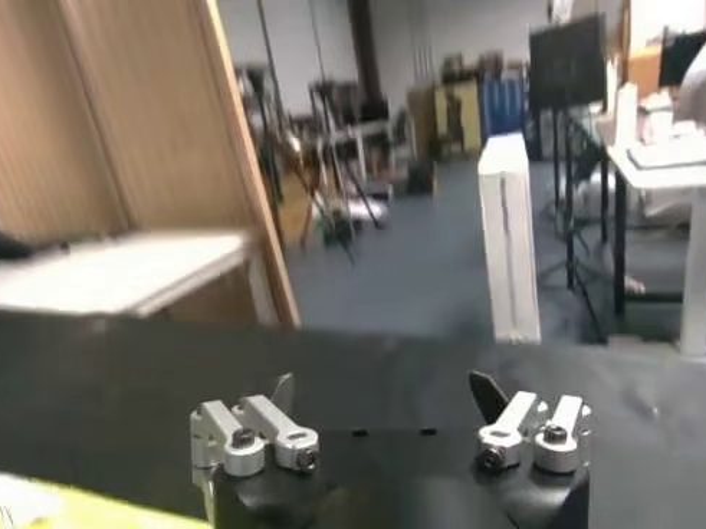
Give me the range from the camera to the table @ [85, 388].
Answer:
Approximately 0.62 meters.
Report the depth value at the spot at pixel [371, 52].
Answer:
Roughly 6.90 meters.
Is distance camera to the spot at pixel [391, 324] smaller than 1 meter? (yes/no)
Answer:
no
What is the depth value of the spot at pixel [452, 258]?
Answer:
I'd estimate 3.28 meters.
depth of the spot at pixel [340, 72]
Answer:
Around 6.66 meters.
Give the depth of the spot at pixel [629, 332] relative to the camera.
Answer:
Approximately 1.90 meters.
